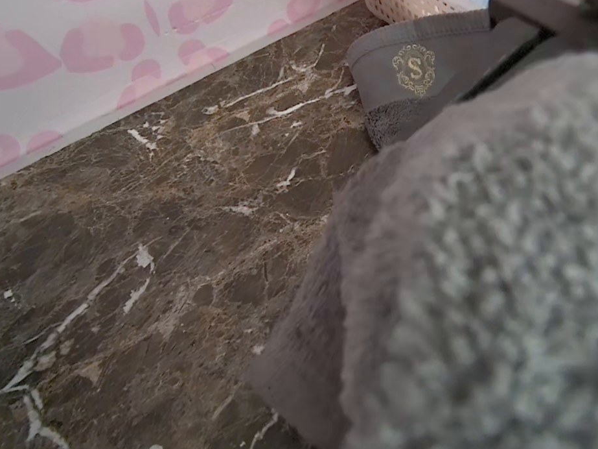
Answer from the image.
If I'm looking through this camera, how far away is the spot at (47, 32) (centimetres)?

Close to 44 centimetres.

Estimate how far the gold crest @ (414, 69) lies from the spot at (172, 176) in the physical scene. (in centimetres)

It's about 25 centimetres.

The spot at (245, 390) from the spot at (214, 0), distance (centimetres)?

It comes to 39 centimetres.

